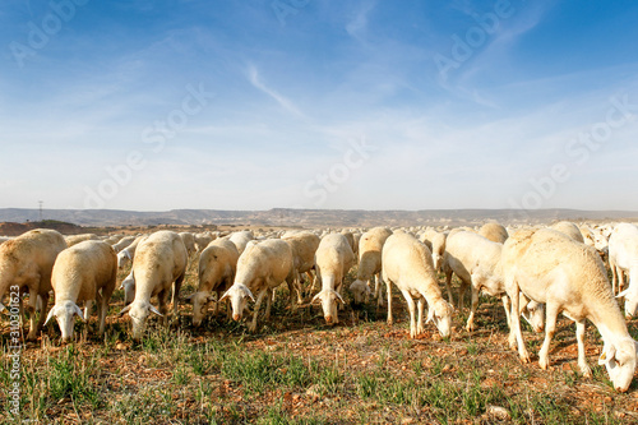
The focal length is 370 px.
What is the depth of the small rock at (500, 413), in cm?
463.1
